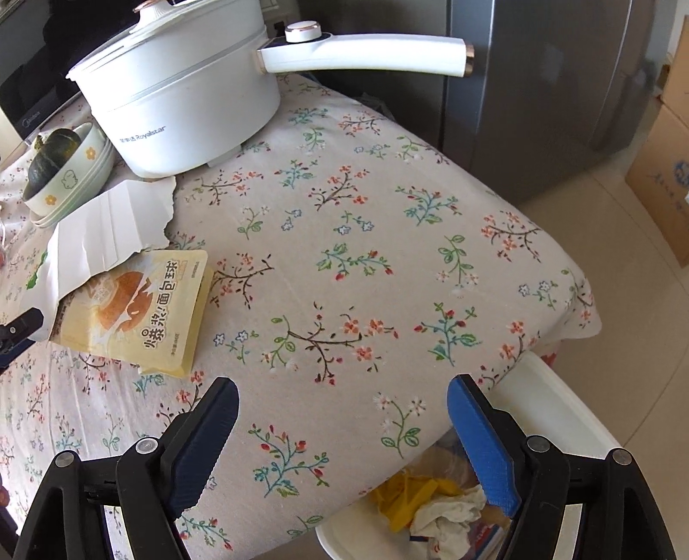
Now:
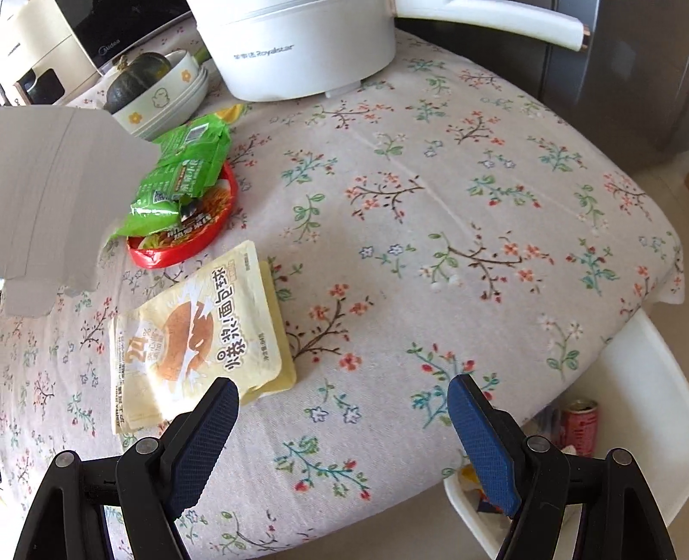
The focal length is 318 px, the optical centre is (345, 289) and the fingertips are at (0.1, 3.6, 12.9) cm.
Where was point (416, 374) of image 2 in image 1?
[256, 451]
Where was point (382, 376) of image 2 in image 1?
[230, 452]
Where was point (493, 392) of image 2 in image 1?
[323, 470]
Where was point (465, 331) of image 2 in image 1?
[298, 413]
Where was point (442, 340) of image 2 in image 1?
[277, 422]
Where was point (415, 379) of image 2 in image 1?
[255, 456]
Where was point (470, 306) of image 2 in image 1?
[304, 389]
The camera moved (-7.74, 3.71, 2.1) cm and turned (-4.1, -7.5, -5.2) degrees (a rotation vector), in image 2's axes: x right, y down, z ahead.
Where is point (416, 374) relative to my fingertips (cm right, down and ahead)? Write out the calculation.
Match in image 1: (256, 451)
Lens distortion: too large to triangulate
Estimated depth ≈ 16.2 cm
Right of the camera ≈ 3.8 cm
Down from the camera ≈ 4.5 cm
Offset = (right, down, depth) − fingertips = (3.8, 4.5, 16.2) − (0.1, 3.6, 12.9) = (3.7, 0.9, 3.3) cm
Between the fingers? no
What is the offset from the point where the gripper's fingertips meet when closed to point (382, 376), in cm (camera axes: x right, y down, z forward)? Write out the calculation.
Match in image 1: (230, 452)
Lens distortion: too large to triangulate
Estimated depth ≈ 16.5 cm
Right of the camera ≈ 2.0 cm
Down from the camera ≈ 4.7 cm
Offset = (right, down, depth) − fingertips = (2.0, 4.7, 16.5) − (0.1, 3.6, 12.9) = (1.9, 1.1, 3.6) cm
Between the fingers? no
